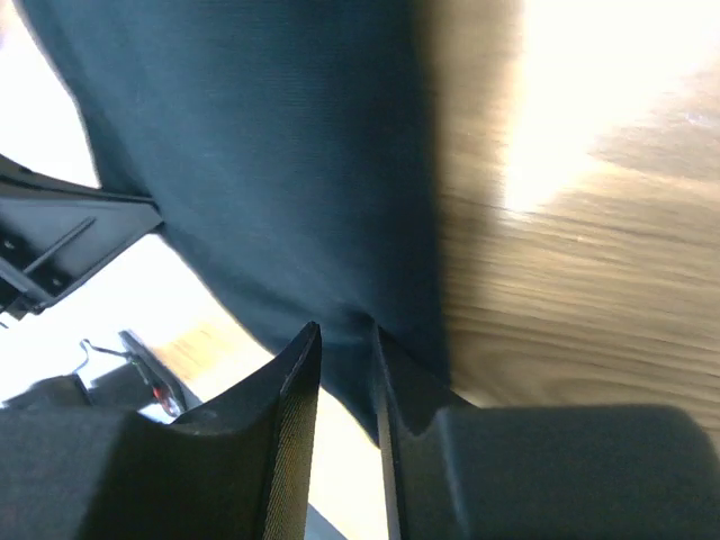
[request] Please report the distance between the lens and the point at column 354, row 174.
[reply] The image puts the point at column 354, row 174 at a depth of 11.6 centimeters.
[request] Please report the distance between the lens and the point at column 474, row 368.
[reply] The image puts the point at column 474, row 368 at a depth of 13.1 centimeters.
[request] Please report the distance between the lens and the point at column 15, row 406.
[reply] The image puts the point at column 15, row 406 at a depth of 44.7 centimeters.
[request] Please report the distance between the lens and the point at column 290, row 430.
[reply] The image puts the point at column 290, row 430 at a depth of 9.8 centimeters.
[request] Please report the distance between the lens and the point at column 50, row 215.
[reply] The image puts the point at column 50, row 215 at a depth of 23.8 centimeters.
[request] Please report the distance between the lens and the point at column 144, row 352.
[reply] The image puts the point at column 144, row 352 at a depth of 52.3 centimeters.
